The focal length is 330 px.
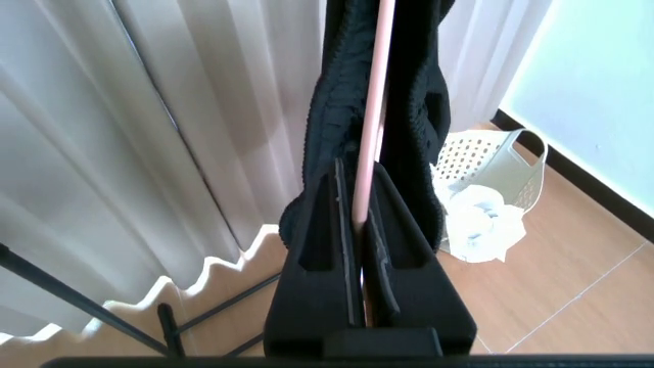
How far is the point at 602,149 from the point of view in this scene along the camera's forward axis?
131.9 cm

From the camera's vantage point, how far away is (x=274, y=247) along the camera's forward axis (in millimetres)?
1408

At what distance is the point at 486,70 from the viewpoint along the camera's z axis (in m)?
1.387

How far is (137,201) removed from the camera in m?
0.931

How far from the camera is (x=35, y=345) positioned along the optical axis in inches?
47.12

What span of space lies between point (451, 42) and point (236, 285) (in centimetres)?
120.0

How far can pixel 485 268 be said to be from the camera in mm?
1287

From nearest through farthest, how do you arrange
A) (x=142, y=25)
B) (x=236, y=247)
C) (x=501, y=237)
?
(x=142, y=25) < (x=501, y=237) < (x=236, y=247)

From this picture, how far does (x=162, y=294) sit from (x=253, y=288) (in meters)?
0.361

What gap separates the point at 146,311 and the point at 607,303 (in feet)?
5.516

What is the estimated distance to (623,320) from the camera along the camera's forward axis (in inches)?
44.47

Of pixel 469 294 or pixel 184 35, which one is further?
pixel 469 294

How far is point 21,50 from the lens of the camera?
0.571 m

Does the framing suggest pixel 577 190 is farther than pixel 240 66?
Yes

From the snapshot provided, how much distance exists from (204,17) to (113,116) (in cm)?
29.6

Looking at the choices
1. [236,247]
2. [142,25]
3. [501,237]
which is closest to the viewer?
[142,25]

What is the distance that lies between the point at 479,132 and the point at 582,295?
698mm

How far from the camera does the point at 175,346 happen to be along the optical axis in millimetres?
1144

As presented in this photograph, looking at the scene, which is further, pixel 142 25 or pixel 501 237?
pixel 501 237

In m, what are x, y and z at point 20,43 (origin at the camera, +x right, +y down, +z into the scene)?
(-0.514, -0.235, 0.564)

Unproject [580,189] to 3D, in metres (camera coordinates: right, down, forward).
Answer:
(1.147, 0.032, 1.476)

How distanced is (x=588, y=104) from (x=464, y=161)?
507 mm

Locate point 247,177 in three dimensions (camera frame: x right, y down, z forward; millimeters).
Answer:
(-256, -18, 1123)
